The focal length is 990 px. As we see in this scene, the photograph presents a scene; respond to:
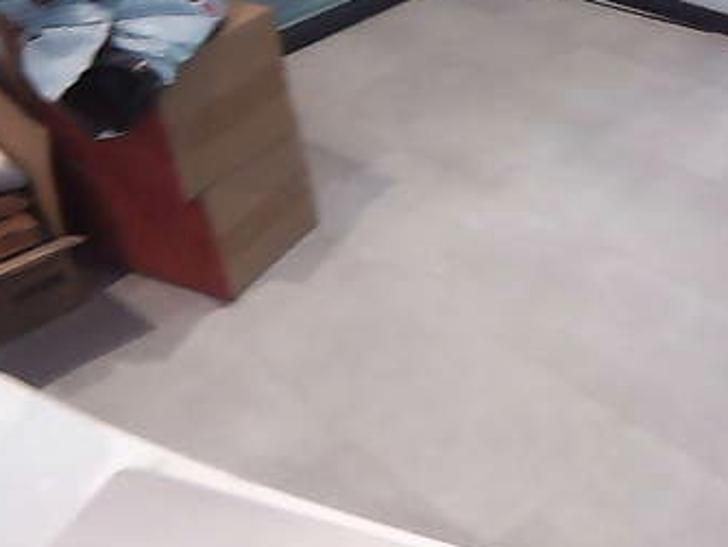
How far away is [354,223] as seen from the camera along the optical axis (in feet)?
6.640

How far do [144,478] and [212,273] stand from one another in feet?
4.328

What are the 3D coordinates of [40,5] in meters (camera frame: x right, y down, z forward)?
(-0.488, -0.405, 1.570)

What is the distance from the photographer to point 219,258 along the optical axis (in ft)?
5.970

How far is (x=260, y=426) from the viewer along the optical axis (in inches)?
62.74

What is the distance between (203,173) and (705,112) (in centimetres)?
113.5

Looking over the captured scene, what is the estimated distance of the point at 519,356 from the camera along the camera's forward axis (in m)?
1.622

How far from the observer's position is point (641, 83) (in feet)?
7.601

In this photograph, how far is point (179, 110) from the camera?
1641mm

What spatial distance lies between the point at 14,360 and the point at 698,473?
47.25 inches

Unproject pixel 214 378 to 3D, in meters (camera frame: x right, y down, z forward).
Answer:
(-0.253, 0.179, 1.706)

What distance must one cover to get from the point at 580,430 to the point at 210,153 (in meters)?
0.778

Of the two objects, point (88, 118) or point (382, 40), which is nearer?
point (88, 118)

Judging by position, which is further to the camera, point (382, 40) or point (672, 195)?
point (382, 40)

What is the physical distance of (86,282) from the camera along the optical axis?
6.546ft

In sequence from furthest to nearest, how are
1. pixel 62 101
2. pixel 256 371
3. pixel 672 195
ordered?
1. pixel 672 195
2. pixel 256 371
3. pixel 62 101

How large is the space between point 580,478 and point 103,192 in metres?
1.026

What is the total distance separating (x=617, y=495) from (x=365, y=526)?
94.3 cm

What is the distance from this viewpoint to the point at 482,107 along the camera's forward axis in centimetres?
234.2

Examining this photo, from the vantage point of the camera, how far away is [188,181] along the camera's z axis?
170.9 cm

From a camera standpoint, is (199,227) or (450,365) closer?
(450,365)

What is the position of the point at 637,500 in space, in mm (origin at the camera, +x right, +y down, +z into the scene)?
(381, 316, 1347)

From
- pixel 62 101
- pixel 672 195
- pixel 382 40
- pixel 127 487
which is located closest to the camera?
pixel 127 487
